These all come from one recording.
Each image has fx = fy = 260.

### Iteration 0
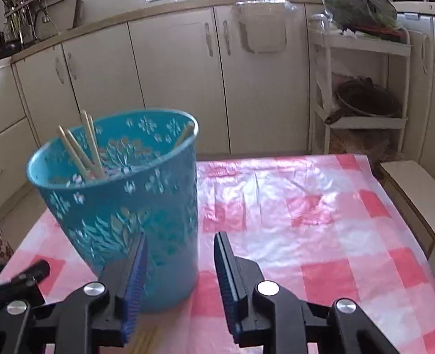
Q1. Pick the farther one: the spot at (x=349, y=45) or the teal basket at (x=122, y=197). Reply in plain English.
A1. The spot at (x=349, y=45) is deeper.

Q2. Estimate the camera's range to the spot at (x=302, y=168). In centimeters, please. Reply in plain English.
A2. 40.6 centimetres.


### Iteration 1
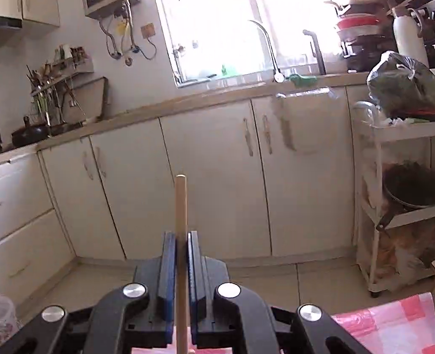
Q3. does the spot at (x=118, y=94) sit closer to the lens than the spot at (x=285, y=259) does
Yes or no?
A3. No.

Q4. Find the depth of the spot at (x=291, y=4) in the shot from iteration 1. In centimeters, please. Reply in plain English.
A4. Estimated at 127.4 centimetres.

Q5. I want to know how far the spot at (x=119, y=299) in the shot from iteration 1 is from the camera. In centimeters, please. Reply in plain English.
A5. 7.1 centimetres, roughly.

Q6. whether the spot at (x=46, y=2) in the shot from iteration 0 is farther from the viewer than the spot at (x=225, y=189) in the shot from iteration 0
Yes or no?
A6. Yes.

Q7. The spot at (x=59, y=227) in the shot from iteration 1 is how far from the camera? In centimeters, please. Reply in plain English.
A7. It's 124.3 centimetres away.

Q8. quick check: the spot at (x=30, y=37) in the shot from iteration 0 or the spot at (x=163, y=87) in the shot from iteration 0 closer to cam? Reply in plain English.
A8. The spot at (x=163, y=87) in the shot from iteration 0 is closer.

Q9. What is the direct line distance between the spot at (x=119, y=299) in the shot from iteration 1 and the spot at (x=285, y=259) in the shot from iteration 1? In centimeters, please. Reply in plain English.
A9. My estimate is 112.8 centimetres.

